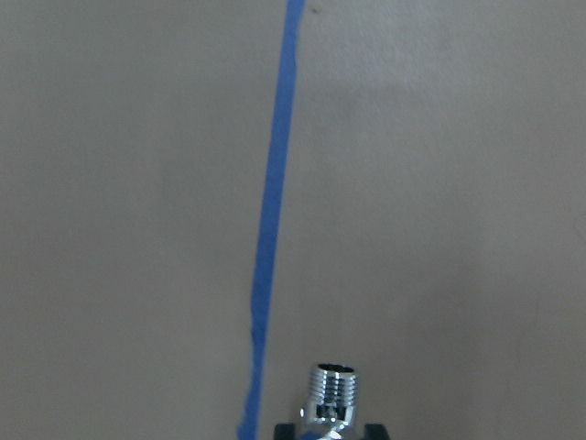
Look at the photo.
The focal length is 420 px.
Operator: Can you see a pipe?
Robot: yes
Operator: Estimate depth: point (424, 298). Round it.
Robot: 21 cm
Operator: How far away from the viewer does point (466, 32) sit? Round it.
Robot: 23 cm
